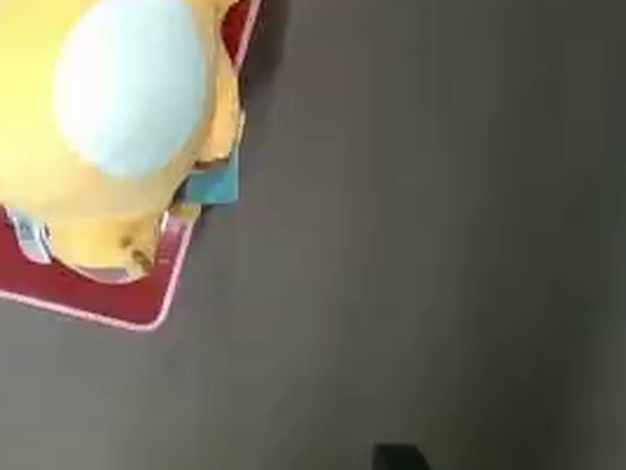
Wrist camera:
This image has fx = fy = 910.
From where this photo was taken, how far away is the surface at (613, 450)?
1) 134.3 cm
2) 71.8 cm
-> 2
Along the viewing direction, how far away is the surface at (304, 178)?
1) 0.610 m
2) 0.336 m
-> 1
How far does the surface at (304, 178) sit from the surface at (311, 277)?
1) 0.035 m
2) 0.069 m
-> 2
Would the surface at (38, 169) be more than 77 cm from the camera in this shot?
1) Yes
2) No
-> 2
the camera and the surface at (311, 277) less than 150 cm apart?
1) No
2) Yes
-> 2
